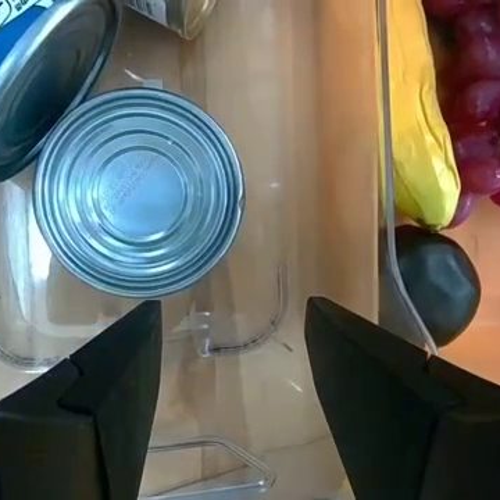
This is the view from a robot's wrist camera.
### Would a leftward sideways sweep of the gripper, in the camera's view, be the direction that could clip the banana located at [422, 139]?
No.

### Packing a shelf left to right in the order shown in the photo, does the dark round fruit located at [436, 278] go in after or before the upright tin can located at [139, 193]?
After.

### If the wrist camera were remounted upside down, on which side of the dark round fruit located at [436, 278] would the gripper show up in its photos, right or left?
Right.

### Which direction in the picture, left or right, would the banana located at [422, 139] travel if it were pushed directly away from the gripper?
Right.

